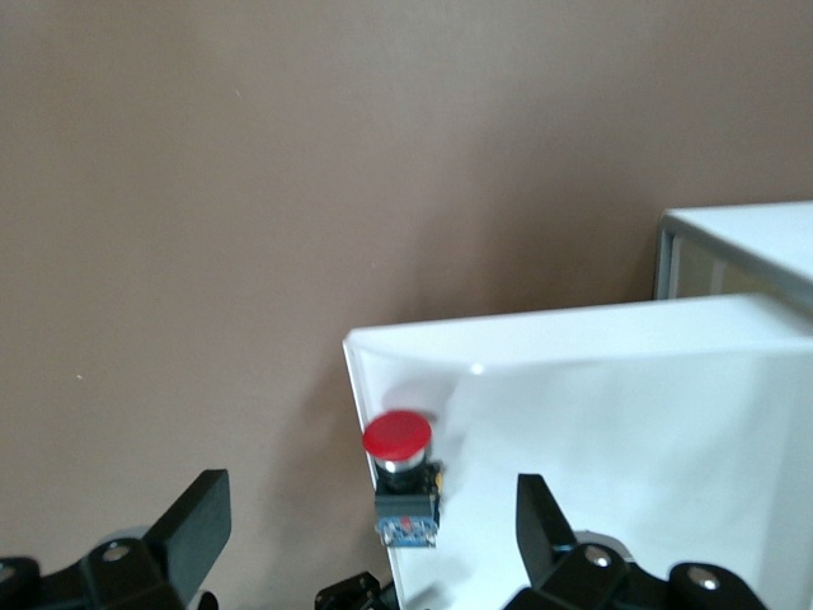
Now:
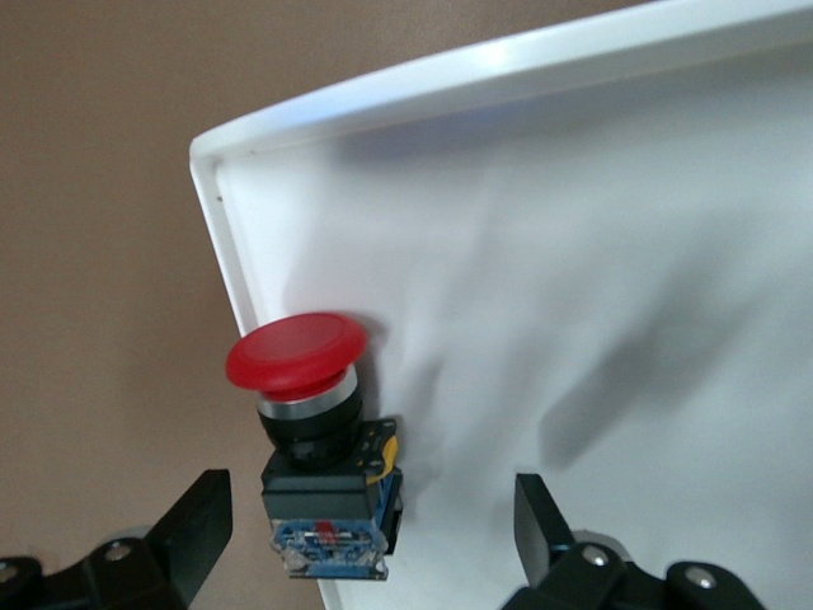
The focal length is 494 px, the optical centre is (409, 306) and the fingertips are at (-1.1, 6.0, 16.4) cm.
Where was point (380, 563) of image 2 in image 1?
[432, 538]
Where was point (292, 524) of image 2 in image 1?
[388, 519]
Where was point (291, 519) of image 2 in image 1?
[388, 516]
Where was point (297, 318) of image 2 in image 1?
[393, 415]
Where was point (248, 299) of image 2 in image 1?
[363, 402]
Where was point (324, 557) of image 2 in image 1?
[403, 536]
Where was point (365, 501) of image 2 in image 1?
[428, 508]
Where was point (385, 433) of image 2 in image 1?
[435, 472]
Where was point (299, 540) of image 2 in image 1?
[391, 527]
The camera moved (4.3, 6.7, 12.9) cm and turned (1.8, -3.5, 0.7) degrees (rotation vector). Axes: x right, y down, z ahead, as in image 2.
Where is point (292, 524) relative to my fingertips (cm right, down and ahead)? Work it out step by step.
Same point in image 1: (388, 519)
Lens distortion: small
Without the rotation = (388, 519) rotated by (-1.8, 3.5, -0.7) degrees = (421, 538)
Disparity in x = 421 - 292 = 129 px
Pixels from centre = 421 - 409 = 12 px
Depth = (focal length * move right - pixels from centre * move ahead) / disparity = (494 * 4.3 - 12 * 12.9) / 129 = (2124.2 - 154.8) / 129 = 1969.4 / 129 = 15.3 cm
Right of the camera = (x - centre x) * depth / focal length = (292 - 409) * 15.3 / 494 = -3.6 cm
Down from the camera = (y - centre y) * depth / focal length = (524 - 306) * 15.3 / 494 = 6.8 cm
Offset = (right, down, depth) - fingertips = (-3.6, 6.8, 15.3) - (-1.1, 6.0, 16.4) = (-2.5, 0.8, -1.1) cm
If I closed now, would that point be between the fingertips? maybe
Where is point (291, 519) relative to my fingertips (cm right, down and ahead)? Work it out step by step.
Same point in image 1: (388, 516)
Lens distortion: small
Without the rotation = (388, 516) rotated by (-1.8, 3.5, -0.7) degrees = (421, 535)
Disparity in x = 421 - 291 = 130 px
Pixels from centre = 421 - 409 = 12 px
Depth = (focal length * move right - pixels from centre * move ahead) / disparity = (494 * 4.3 - 12 * 12.9) / 130 = (2124.2 - 154.8) / 130 = 1969.4 / 130 = 15.1 cm
Right of the camera = (x - centre x) * depth / focal length = (291 - 409) * 15.1 / 494 = -3.6 cm
Down from the camera = (y - centre y) * depth / focal length = (519 - 306) * 15.1 / 494 = 6.5 cm
Offset = (right, down, depth) - fingertips = (-3.6, 6.5, 15.1) - (-1.1, 6.0, 16.4) = (-2.5, 0.5, -1.3) cm
If I closed now, would that point be between the fingertips? maybe
